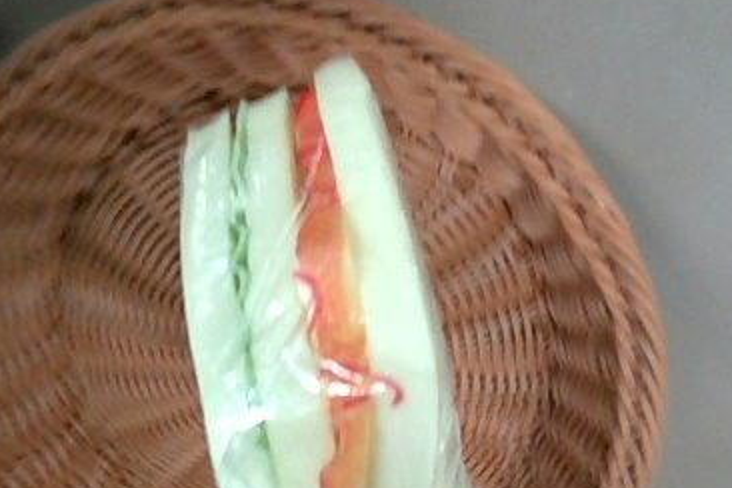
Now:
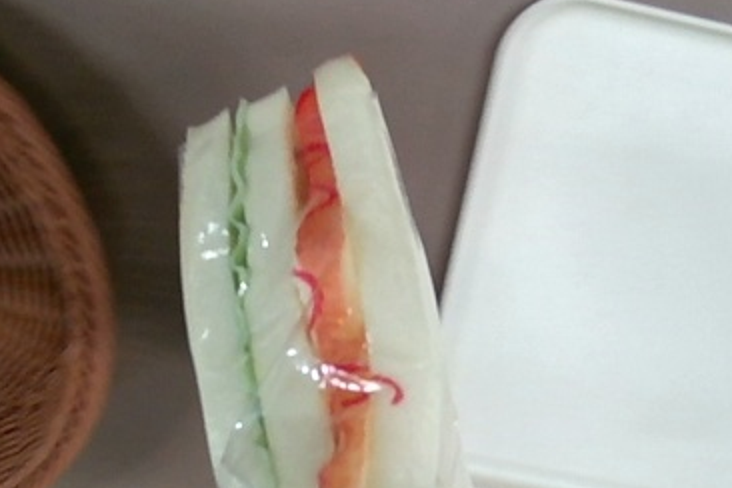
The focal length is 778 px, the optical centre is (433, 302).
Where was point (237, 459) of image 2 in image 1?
moved
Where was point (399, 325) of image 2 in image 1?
moved
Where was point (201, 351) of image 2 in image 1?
moved
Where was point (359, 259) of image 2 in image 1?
moved
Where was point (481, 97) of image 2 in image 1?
out of view
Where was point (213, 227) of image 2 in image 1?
moved
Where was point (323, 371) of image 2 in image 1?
moved
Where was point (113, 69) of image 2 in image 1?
[693, 261]
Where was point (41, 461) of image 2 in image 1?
out of view
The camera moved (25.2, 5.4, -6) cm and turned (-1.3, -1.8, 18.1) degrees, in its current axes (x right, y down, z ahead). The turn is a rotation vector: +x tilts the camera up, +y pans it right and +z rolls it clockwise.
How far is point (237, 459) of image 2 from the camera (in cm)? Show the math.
Same point in image 1: it moved, so can't triangulate
Depth by eye ≈ 14.1 cm
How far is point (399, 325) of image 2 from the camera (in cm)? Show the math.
Same point in image 1: it moved, so can't triangulate
Depth by eye ≈ 14.1 cm
